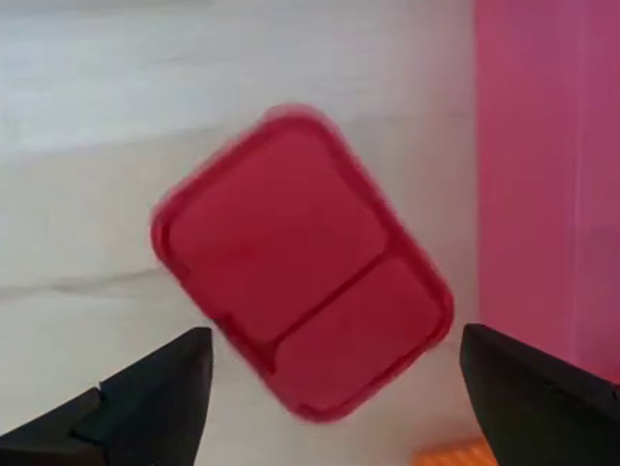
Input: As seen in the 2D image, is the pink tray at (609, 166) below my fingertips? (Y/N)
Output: N.
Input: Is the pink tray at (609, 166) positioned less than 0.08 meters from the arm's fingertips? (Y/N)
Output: N.
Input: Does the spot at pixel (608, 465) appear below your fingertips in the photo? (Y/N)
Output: Y.
